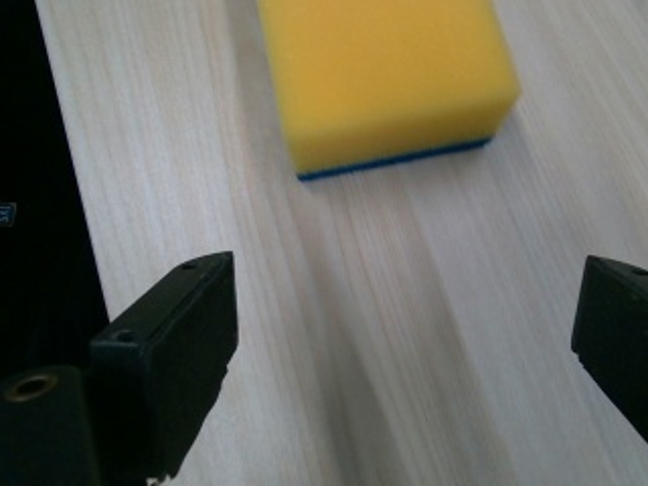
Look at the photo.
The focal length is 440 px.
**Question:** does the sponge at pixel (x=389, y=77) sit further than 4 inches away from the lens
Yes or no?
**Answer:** Yes

